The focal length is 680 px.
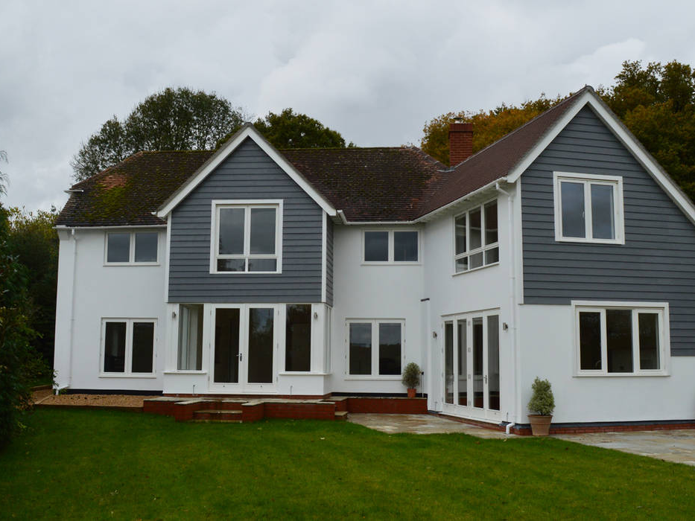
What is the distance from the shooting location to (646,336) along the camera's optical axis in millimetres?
15510

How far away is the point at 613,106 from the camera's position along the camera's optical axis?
33.6 m

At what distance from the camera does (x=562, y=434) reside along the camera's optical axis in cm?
1438

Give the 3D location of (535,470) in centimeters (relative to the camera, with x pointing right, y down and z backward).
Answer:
(279, 311, -1000)

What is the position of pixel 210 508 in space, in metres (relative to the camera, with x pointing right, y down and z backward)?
(-1.63, 2.96, -8.07)

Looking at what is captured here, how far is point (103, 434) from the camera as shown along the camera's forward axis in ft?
44.3

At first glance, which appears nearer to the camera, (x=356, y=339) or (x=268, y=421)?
(x=268, y=421)

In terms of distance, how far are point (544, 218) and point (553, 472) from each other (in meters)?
6.66

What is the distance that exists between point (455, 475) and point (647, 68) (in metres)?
32.4

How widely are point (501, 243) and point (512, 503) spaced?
25.9 ft

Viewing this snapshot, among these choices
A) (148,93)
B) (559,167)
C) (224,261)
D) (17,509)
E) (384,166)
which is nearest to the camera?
(17,509)

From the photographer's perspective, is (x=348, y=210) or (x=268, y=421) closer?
(x=268, y=421)

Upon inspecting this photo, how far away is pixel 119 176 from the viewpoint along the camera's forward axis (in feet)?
74.3

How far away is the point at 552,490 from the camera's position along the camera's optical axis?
880 cm

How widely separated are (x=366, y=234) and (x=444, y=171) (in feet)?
12.1

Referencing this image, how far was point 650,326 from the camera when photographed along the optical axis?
1562cm

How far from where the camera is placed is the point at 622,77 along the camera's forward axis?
3640 centimetres

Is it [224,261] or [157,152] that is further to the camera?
[157,152]

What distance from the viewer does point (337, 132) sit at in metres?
39.0

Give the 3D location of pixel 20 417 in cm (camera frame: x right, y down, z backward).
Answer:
(-634, 306, -1317)

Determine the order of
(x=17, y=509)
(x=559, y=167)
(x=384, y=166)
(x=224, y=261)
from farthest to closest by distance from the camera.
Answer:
1. (x=384, y=166)
2. (x=224, y=261)
3. (x=559, y=167)
4. (x=17, y=509)

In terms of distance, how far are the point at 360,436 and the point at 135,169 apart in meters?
13.9

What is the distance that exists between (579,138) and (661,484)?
8858 millimetres
